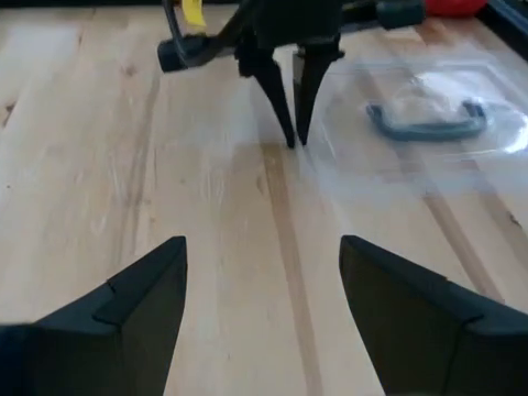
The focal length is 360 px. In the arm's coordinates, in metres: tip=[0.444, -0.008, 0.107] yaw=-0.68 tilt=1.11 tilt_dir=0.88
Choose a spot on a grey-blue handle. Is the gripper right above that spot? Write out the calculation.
Grey-blue handle: pixel (427, 132)
Going straight down, the gripper lands at: (248, 374)
Error right in the picture ≈ 0.163 m
Error up in the picture ≈ 0.195 m
Picture right, in the arm's axes = (cos(yaw), sin(yaw)) = (cos(-0.68), sin(-0.68)) = (0.778, -0.629)
Picture up, in the arm's axes = (-sin(yaw), cos(yaw)) = (0.629, 0.778)
Move = error right × picture right + error up × picture up = 0.163 × (0.778, -0.629) + 0.195 × (0.629, 0.778) = (0.249, 0.049) m
New position = tip + move = (0.444, -0.008) + (0.249, 0.049) = (0.693, 0.041) m
Distance to move = √(0.249² + 0.049²) = 0.254 m
Lined up (within 0.02 m)? 0.254 ≥ 0.02, so no
